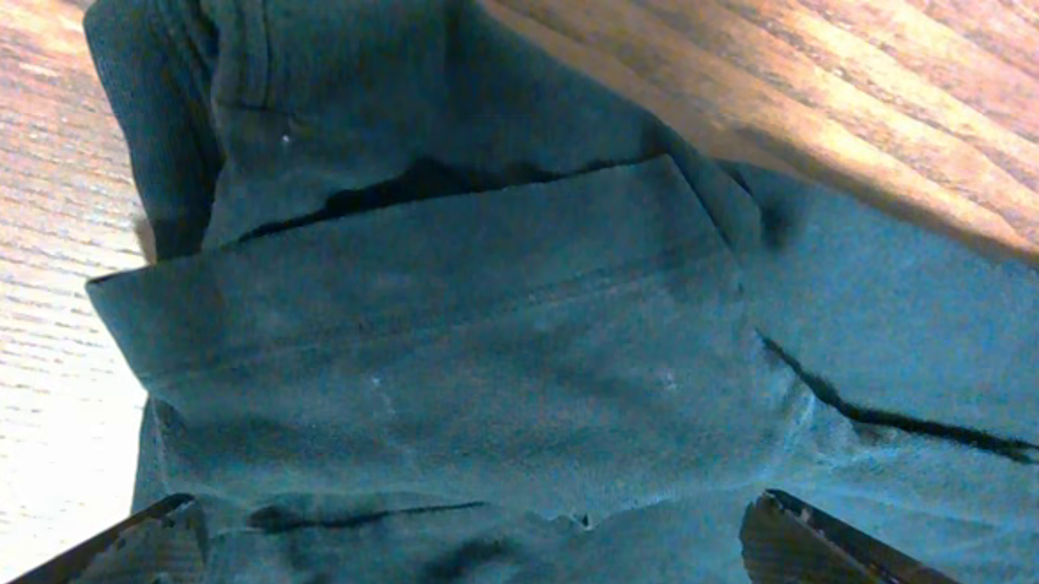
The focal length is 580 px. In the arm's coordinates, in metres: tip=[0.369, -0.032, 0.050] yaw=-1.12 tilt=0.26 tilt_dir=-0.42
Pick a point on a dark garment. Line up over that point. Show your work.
Dark garment: at (501, 330)
Spot straight below the gripper: (428, 385)
Offset right in the picture ≈ 0.019 m
Offset up in the picture ≈ 0.015 m
Picture right, in the arm's axes = (cos(yaw), sin(yaw)) = (cos(-1.12), sin(-1.12)) = (0.436, -0.900)
Picture up, in the arm's axes = (-sin(yaw), cos(yaw)) = (0.900, 0.436)
Move = offset right * picture right + offset up * picture up = 0.019 * (0.436, -0.900) + 0.015 * (0.900, 0.436) = (0.022, -0.011) m
Goal = tip + move = (0.369, -0.032) + (0.022, -0.011) = (0.391, -0.043) m
Length of the move = sqrt(0.022^2 + (-0.011)^2) = 0.025 m
Lined up already (within 0.02 m)? 0.025 >= 0.02, so no
